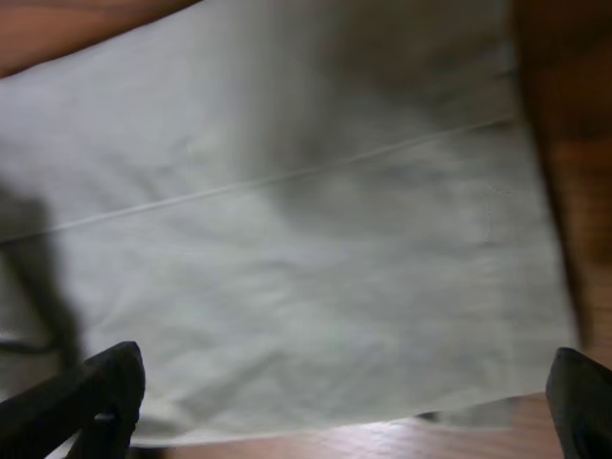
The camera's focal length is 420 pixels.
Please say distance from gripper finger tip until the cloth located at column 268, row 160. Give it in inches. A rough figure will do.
The fingertips are 3 in from the cloth located at column 268, row 160.

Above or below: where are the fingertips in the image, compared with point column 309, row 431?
The fingertips appear above point column 309, row 431 in the image.

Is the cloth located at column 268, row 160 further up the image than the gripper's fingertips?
Yes.

